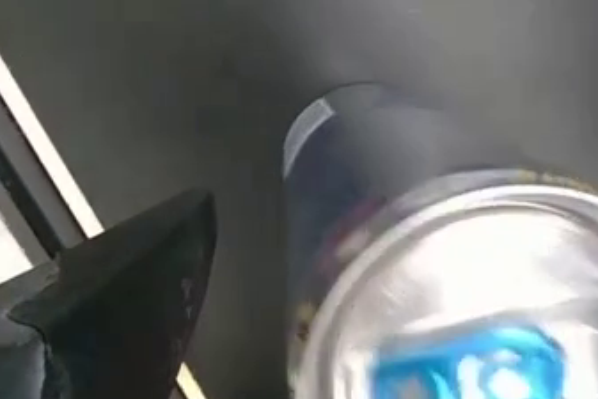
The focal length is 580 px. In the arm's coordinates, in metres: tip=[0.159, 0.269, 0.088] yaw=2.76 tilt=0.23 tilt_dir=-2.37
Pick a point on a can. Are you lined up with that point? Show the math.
Can: at (499, 302)
Where the gripper would land: (416, 213)
Gap right in the picture ≈ 0.005 m
Gap up in the picture ≈ -0.002 m
Picture right, in the arm's axes = (cos(yaw), sin(yaw)) = (cos(2.76), sin(2.76)) = (-0.928, 0.372)
Picture up, in the arm's axes = (-sin(yaw), cos(yaw)) = (-0.372, -0.928)
Move = gap right * picture right + gap up * picture up = 0.005 * (-0.928, 0.372) + (-0.002) * (-0.372, -0.928) = (-0.004, 0.004) m
Target = tip + move = (0.159, 0.269) + (-0.004, 0.004) = (0.155, 0.273) m
Length of the move = sqrt((-0.004)^2 + 0.004^2) = 0.006 m
Lined up (within 0.02 m)? 0.006 < 0.02, so yes
